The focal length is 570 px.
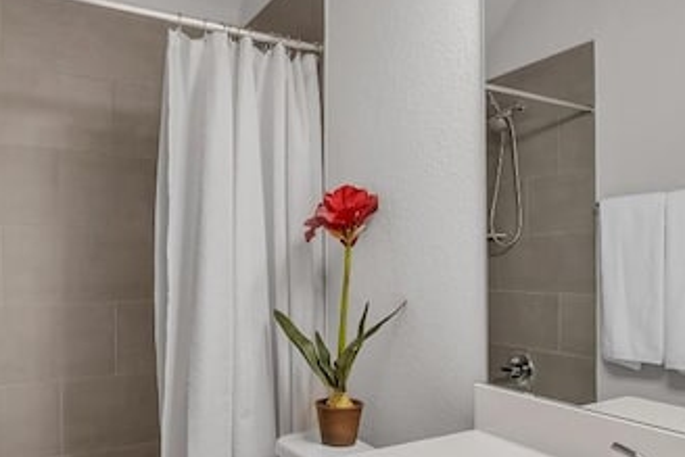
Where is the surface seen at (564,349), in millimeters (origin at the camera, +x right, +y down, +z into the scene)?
(411, 227, 1059)

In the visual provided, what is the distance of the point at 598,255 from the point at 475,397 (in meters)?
0.41

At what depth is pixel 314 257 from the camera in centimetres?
175

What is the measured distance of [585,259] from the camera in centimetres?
104

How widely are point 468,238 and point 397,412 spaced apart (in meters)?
0.50

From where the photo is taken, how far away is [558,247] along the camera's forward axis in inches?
42.9

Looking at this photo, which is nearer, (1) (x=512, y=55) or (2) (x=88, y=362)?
(1) (x=512, y=55)

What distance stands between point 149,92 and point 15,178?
0.60 metres

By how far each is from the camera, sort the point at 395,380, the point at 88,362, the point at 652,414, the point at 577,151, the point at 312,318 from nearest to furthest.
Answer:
the point at 652,414 < the point at 577,151 < the point at 395,380 < the point at 312,318 < the point at 88,362

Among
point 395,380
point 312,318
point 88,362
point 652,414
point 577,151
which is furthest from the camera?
point 88,362

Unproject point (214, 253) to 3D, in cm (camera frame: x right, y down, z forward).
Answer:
(-36, 7, 155)

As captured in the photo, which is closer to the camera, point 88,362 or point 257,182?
point 257,182

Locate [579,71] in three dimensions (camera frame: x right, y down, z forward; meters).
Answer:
(0.43, -0.28, 1.06)

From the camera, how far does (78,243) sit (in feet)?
6.94

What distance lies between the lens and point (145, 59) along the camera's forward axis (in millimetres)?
2277

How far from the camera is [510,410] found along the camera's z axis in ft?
3.64

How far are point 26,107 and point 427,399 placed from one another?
68.8 inches

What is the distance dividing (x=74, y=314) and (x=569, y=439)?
1.79 m

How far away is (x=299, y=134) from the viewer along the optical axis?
5.80ft

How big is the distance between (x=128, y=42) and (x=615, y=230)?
1.96m

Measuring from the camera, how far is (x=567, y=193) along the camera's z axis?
3.54 feet

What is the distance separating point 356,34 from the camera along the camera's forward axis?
1664mm

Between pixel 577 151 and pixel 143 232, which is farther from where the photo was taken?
pixel 143 232
